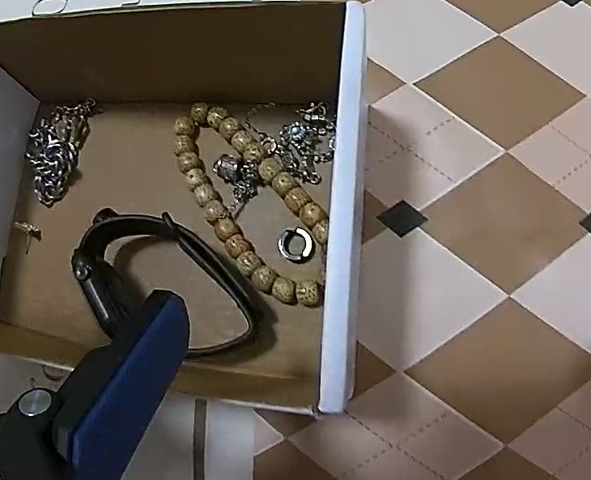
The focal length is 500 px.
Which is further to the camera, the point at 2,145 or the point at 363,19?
the point at 2,145

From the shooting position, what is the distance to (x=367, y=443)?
0.180 metres

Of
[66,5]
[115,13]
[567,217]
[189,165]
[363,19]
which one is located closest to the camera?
[363,19]

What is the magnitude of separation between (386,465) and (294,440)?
3.6cm

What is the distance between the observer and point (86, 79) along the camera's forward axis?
207 mm

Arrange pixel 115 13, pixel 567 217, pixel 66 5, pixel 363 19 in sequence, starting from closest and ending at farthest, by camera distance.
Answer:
pixel 363 19 < pixel 115 13 < pixel 567 217 < pixel 66 5

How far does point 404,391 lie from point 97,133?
0.178 meters

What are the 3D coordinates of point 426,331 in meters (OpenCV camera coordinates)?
(0.048, 0.036, 0.184)

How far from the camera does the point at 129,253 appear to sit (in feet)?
0.690

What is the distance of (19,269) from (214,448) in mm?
124

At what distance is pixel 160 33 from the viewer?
16.7 cm

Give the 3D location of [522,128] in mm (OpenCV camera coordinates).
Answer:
(96, -46, 193)

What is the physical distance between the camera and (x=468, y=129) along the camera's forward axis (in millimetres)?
197

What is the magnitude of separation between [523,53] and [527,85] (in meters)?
0.017

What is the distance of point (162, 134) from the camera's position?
21.9cm

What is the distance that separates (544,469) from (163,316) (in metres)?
0.154

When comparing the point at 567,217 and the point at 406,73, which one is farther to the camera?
the point at 406,73

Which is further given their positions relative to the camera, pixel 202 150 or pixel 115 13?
pixel 202 150

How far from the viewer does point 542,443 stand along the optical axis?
0.545 ft

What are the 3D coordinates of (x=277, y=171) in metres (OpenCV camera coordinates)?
(-0.007, -0.027, 0.198)

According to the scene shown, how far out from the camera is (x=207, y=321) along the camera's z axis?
0.198 meters

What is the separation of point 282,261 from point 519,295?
3.68 inches

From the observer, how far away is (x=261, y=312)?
19.0 centimetres
